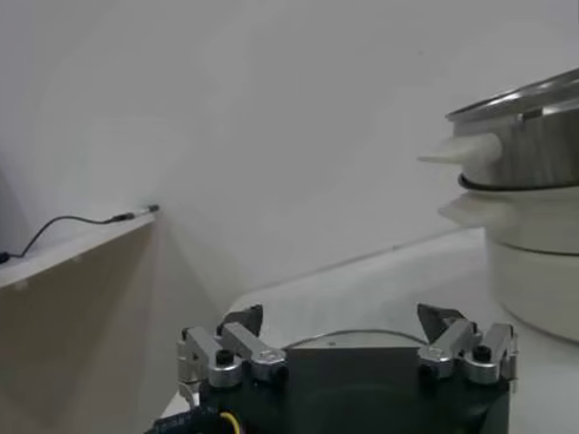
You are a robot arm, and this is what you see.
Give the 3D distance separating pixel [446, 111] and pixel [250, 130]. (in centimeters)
35.2 cm
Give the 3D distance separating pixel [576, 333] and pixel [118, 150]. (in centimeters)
77.1 cm
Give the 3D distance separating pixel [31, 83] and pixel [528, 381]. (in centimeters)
91.8 cm
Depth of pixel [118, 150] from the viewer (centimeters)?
77.4 cm
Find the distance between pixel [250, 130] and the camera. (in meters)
0.723 m
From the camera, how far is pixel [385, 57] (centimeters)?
65.7 cm
